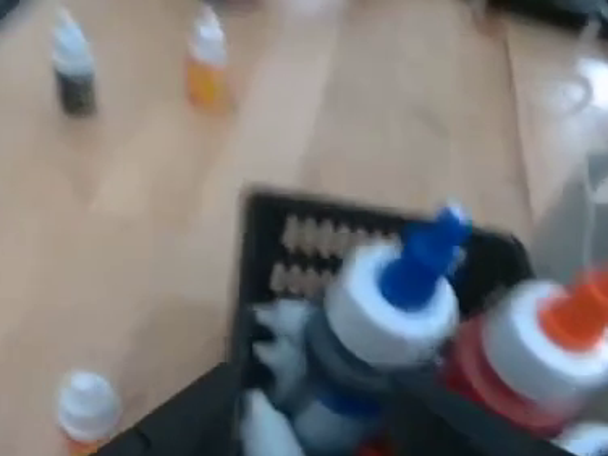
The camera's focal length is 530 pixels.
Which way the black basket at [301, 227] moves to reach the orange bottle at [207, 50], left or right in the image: left.
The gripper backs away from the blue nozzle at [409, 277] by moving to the left.
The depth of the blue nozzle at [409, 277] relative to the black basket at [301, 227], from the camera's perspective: closer.
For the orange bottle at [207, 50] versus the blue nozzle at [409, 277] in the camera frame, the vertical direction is up.
